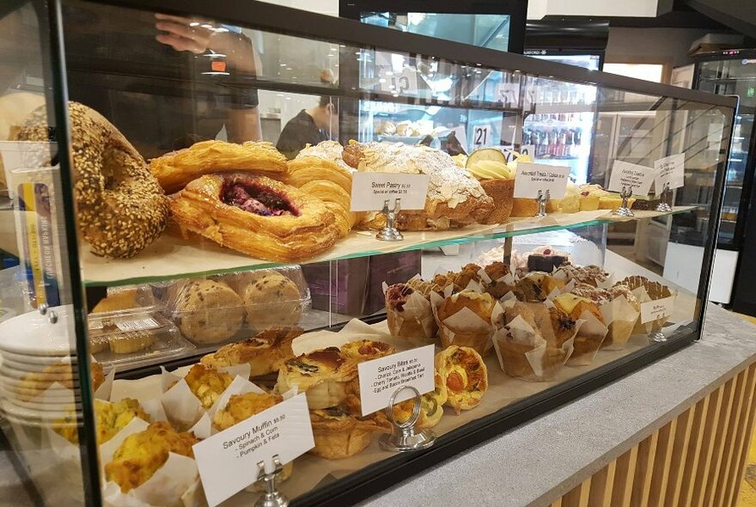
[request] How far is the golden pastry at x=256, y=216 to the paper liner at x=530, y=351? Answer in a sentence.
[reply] Measured in 3D, the distance from the golden pastry at x=256, y=216 to the paper liner at x=530, y=351 is 33.8 cm.
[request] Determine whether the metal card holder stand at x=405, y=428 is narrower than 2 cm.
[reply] no
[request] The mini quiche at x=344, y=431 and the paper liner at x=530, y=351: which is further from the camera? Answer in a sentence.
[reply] Of the mini quiche at x=344, y=431 and the paper liner at x=530, y=351, the one with the larger depth is the paper liner.
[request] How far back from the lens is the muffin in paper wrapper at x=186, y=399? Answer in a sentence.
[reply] From the viewpoint of this photo, the muffin in paper wrapper at x=186, y=399 is 54.0 cm away.
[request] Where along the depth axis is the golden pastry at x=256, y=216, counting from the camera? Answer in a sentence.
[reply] The golden pastry at x=256, y=216 has a depth from the camera of 51.6 cm.
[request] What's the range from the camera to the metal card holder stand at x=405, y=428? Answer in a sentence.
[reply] The photo places the metal card holder stand at x=405, y=428 at a depth of 58.7 cm.
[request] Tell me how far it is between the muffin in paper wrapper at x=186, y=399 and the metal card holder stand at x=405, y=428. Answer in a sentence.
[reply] Measured point to point, the muffin in paper wrapper at x=186, y=399 and the metal card holder stand at x=405, y=428 are 17.8 cm apart.
